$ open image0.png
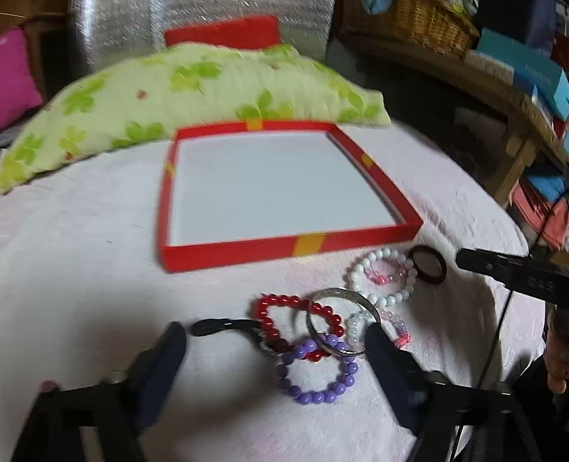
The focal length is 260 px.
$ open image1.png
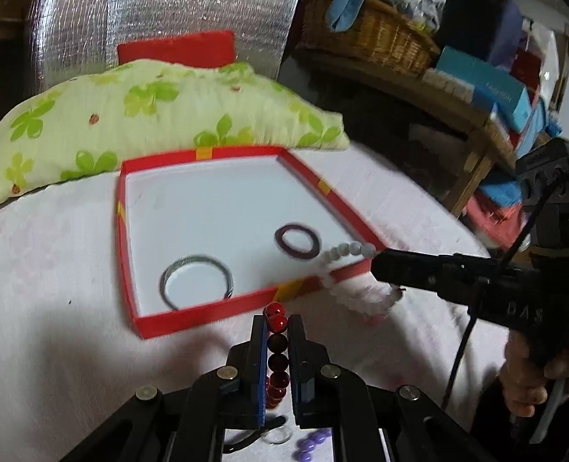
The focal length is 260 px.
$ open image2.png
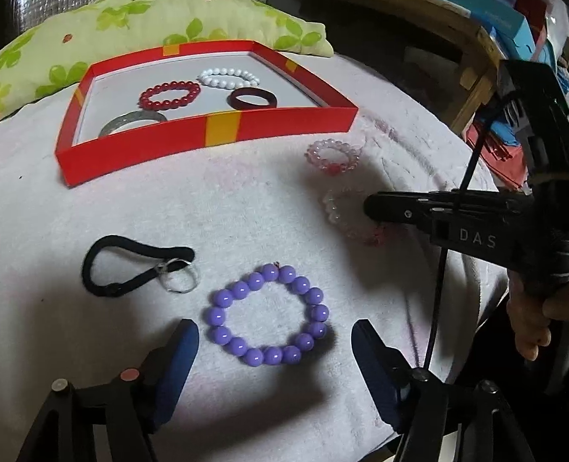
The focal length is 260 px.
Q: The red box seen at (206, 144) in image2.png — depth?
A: 7.3 in
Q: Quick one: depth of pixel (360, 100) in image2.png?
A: 13.6 in
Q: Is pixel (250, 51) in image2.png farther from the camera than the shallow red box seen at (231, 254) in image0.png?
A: yep
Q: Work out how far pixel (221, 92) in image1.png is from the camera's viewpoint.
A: 16.1 in
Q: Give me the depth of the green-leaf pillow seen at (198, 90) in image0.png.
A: 15.7 in
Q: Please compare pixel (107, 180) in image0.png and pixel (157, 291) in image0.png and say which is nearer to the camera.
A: pixel (157, 291) in image0.png
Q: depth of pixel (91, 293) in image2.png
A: 4.2 in
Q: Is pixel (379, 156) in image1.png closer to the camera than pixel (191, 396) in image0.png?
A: nope
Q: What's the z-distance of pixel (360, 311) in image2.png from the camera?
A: 5.5 in
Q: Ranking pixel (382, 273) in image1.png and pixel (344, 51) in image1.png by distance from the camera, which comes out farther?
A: pixel (344, 51) in image1.png
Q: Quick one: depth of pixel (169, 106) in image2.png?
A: 8.2 in
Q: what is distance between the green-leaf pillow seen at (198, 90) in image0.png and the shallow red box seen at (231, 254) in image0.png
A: 13.7 in
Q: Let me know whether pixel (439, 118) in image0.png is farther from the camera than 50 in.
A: nope
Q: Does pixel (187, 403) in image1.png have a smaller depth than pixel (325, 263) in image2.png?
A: yep
